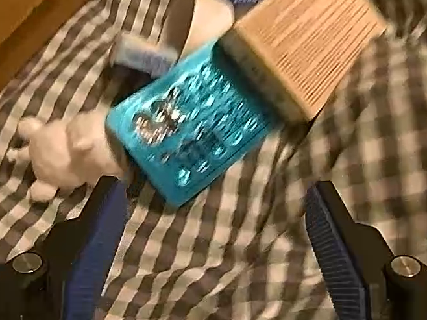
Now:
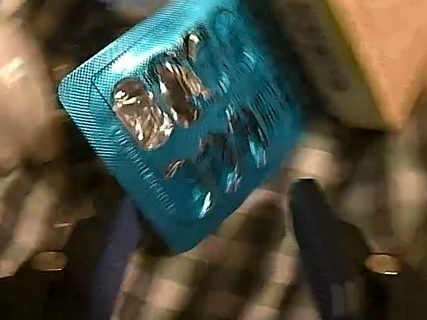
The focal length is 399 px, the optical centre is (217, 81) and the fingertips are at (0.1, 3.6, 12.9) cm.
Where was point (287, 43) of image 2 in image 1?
[246, 79]
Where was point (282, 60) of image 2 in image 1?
[242, 89]
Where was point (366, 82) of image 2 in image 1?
[289, 94]
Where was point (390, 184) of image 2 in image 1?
[310, 149]
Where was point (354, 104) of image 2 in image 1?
[289, 108]
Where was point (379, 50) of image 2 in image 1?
[295, 75]
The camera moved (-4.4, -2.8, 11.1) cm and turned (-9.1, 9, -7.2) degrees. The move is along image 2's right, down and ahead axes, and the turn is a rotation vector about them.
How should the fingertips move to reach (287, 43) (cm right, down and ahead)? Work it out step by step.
Same point in image 1: (246, 79)
Lens distortion: small
Without the rotation = (246, 79) rotated by (9.1, -9, 7.2) degrees = (187, 15)
Disparity in x = 187 − 287 = -100 px
Pixels from centre = 187 − 217 = -30 px
Depth = (focal length × move right − pixels from centre × move ahead) / disparity = (399 × (-4.4) − (-30) × 11.1) / (-100) = (-1755.6 − (-333)) / (-100) = -1422.6 / (-100) = 14.2 cm
Right of the camera = (x − centre x) × depth / focal length = (287 − 217) × 14.2 / 399 = 2.5 cm
Down from the camera = (y − centre y) × depth / focal length = (43 − 81) × 14.2 / 399 = -1.4 cm
Offset = (right, down, depth) − fingertips = (2.5, -1.4, 14.2) − (0.1, 3.6, 12.9) = (2.4, -5.0, 1.3) cm
Between the fingers? no
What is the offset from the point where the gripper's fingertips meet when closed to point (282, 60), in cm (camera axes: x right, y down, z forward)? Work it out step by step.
Same point in image 1: (242, 89)
Lens distortion: small
Without the rotation = (242, 89) rotated by (9.1, -9, 7.2) degrees = (182, 24)
Disparity in x = 182 − 282 = -100 px
Pixels from centre = 182 − 217 = -35 px
Depth = (focal length × move right − pixels from centre × move ahead) / disparity = (399 × (-4.4) − (-35) × 11.1) / (-100) = (-1755.6 − (-388.5)) / (-100) = -1367.1 / (-100) = 13.7 cm
Right of the camera = (x − centre x) × depth / focal length = (282 − 217) × 13.7 / 399 = 2.2 cm
Down from the camera = (y − centre y) × depth / focal length = (60 − 81) × 13.7 / 399 = -0.7 cm
Offset = (right, down, depth) − fingertips = (2.2, -0.7, 13.7) − (0.1, 3.6, 12.9) = (2.1, -4.3, 0.8) cm
Between the fingers? no
